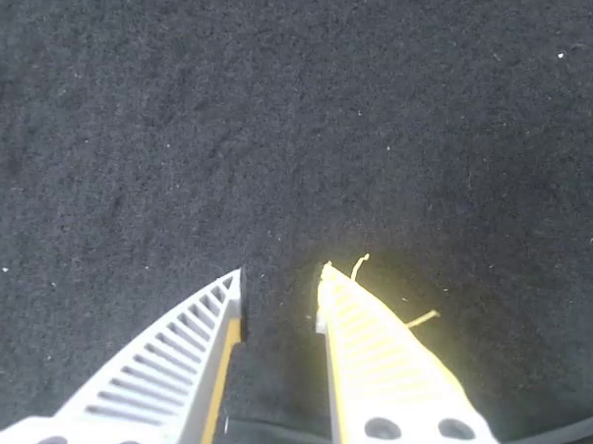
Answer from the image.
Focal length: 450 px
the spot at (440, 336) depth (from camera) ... 15.8 centimetres
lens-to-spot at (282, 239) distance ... 16.5 centimetres
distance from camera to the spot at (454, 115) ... 18.1 centimetres
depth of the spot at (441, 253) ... 16.6 centimetres
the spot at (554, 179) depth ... 17.4 centimetres
